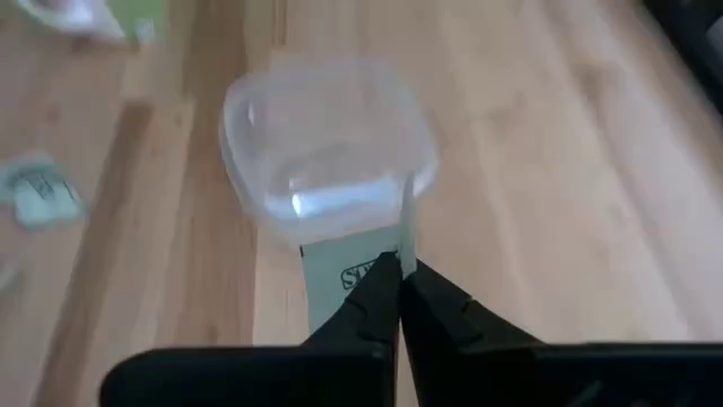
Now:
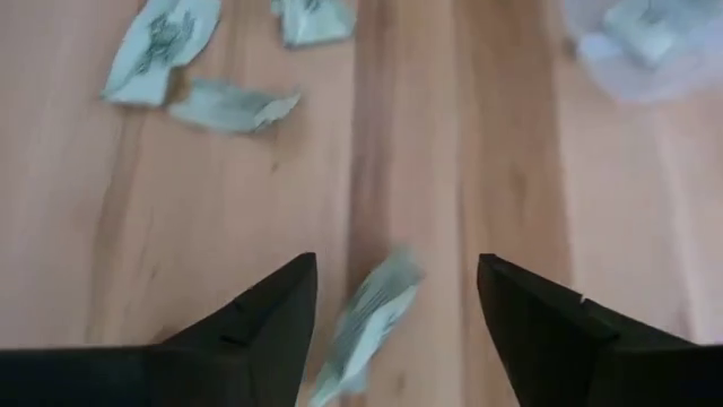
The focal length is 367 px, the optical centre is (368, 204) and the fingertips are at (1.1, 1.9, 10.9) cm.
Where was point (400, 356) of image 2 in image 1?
out of view
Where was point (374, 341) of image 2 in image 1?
out of view
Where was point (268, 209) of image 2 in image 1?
out of view
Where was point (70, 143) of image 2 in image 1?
out of view
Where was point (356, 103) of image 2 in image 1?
[73, 272]
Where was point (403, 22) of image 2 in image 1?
[134, 198]
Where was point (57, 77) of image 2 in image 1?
out of view
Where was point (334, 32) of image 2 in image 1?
[67, 212]
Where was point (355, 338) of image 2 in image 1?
out of view
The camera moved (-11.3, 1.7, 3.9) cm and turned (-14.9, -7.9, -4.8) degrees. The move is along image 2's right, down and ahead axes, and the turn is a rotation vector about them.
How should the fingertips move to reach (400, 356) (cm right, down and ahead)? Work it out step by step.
In image 1: out of view, so can't triangulate
Depth by eye: about 13.2 cm
Right of the camera = (x - centre x) * depth / focal length = (400 - 368) * 13.2 / 367 = 1.2 cm
Down from the camera = (y - centre y) * depth / focal length = (356 - 204) * 13.2 / 367 = 5.5 cm
From the fingertips = (right, down, depth) - fingertips = (1.2, 5.5, 13.2) - (1.1, 1.9, 10.9) = (0.1, 3.6, 2.3) cm
Between the fingers? no
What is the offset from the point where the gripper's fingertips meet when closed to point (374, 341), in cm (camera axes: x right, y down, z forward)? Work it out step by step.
In image 1: out of view, so can't triangulate
Depth by eye: about 12.7 cm
Right of the camera = (x - centre x) * depth / focal length = (374 - 368) * 12.7 / 367 = 0.2 cm
Down from the camera = (y - centre y) * depth / focal length = (341 - 204) * 12.7 / 367 = 4.7 cm
From the fingertips = (right, down, depth) - fingertips = (0.2, 4.7, 12.7) - (1.1, 1.9, 10.9) = (-0.9, 2.8, 1.8) cm
Between the fingers? no
